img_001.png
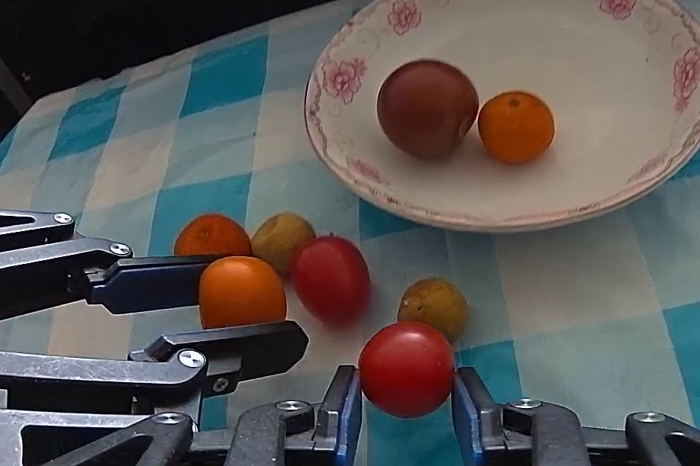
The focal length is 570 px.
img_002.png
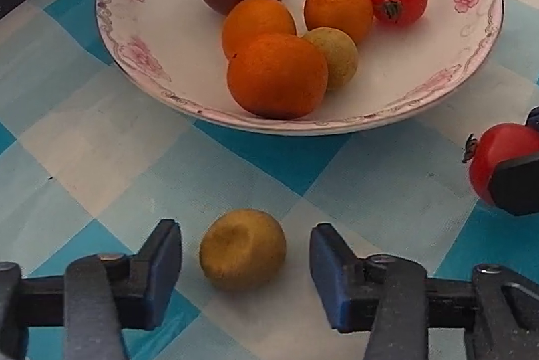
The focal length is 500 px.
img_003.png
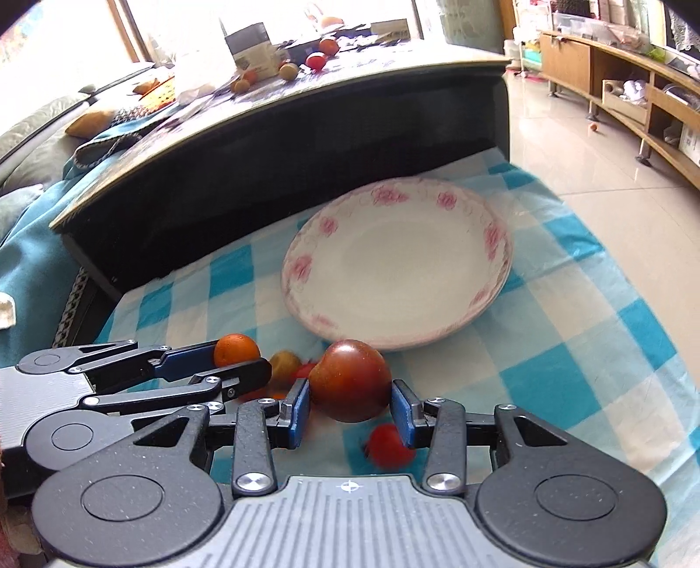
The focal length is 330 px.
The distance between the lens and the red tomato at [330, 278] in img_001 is 20 cm.
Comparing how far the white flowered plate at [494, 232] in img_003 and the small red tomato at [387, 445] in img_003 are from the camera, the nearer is the small red tomato.
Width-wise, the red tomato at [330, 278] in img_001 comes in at 3 cm.
